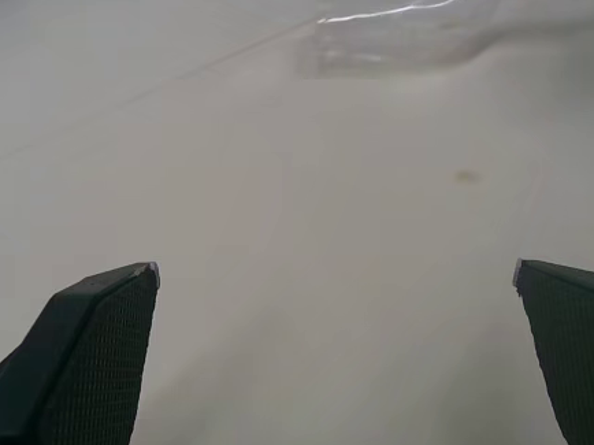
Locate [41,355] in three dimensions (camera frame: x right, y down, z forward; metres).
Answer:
(-0.031, 0.016, 0.064)

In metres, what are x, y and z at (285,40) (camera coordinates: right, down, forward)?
(-0.007, -0.102, 0.306)

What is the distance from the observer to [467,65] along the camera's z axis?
264 millimetres

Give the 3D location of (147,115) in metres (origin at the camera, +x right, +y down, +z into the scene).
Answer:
(-0.071, -0.050, 0.256)

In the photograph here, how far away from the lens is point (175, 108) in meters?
0.26

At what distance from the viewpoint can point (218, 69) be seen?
287 mm

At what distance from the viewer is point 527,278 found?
0.10m

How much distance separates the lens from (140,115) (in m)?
0.26

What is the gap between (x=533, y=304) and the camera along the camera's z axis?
97mm

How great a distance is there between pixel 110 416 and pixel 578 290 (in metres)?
0.07

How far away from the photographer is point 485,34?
286mm

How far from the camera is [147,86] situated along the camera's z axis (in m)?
0.28

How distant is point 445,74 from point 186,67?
134 millimetres

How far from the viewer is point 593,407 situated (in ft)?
0.25
